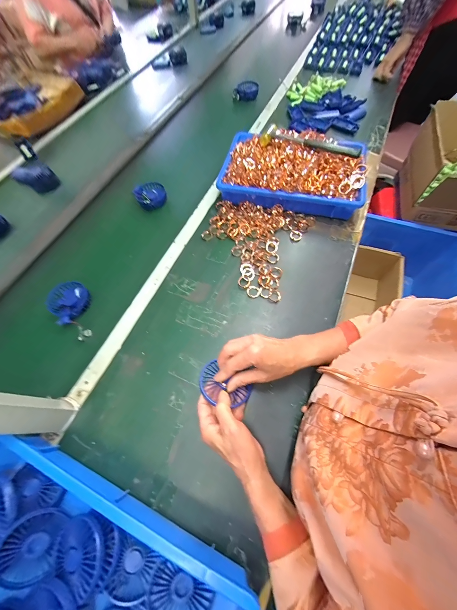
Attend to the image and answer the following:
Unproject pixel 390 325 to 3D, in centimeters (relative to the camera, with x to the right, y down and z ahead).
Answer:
(19.9, 2.5, 27.8)

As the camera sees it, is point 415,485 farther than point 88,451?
No

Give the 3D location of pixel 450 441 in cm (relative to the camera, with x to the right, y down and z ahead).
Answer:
(15.7, 9.6, 16.0)

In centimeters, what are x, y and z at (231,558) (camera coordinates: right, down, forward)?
(0.4, 36.2, 32.3)

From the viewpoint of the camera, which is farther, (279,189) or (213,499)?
(279,189)

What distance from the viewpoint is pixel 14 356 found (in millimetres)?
502

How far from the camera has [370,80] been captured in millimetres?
947

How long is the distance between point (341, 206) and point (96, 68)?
1.309 m

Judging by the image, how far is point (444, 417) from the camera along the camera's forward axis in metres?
0.173

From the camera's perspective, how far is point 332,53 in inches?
38.14

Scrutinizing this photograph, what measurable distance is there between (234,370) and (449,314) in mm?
263

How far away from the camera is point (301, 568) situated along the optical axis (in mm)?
253

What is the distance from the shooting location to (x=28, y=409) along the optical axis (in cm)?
33.1

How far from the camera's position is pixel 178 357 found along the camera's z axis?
0.456 meters

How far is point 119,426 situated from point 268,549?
0.285 metres

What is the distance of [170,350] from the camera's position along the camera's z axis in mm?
463

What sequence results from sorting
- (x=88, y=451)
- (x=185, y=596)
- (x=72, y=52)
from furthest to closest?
(x=72, y=52) → (x=88, y=451) → (x=185, y=596)

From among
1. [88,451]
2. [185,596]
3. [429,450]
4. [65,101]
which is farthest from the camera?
[65,101]

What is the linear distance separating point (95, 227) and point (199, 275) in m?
0.533

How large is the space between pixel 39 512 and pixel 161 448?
0.577 feet

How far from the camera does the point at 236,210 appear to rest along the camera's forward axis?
606mm

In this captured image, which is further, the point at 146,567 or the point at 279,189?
the point at 279,189

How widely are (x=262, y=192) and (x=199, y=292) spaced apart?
0.968ft
